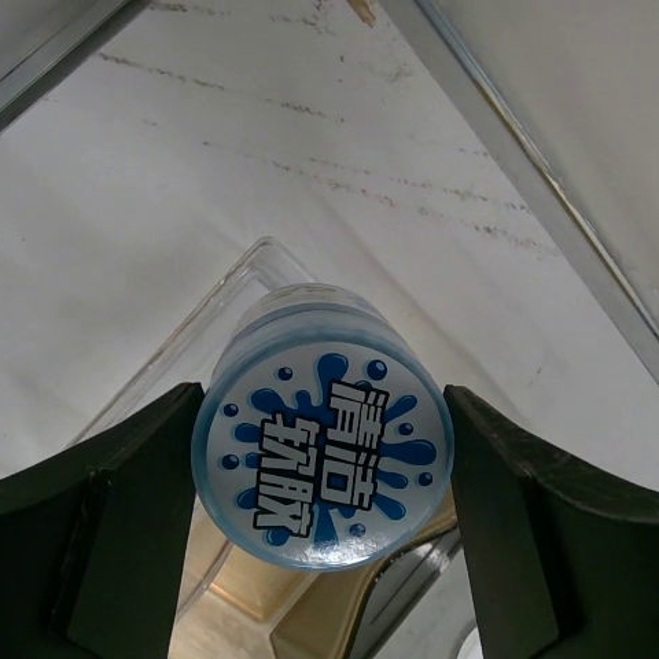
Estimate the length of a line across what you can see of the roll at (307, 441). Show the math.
Real size ≈ 6.1 cm
Edges: (214, 524), (411, 351)
Size in the image = √((411 - 214)² + (524 - 351)²) = 262 px
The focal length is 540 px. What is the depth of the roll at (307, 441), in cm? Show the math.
Depth = focal length · real size / size in the image = 540 · 6.1 / 262 = 12.6 cm
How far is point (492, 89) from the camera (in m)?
0.317
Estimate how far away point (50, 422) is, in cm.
25.5
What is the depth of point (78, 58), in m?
0.242
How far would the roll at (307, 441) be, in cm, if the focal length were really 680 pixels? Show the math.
Depth = focal length · real size / size in the image = 680 · 6.1 / 262 = 15.8 cm
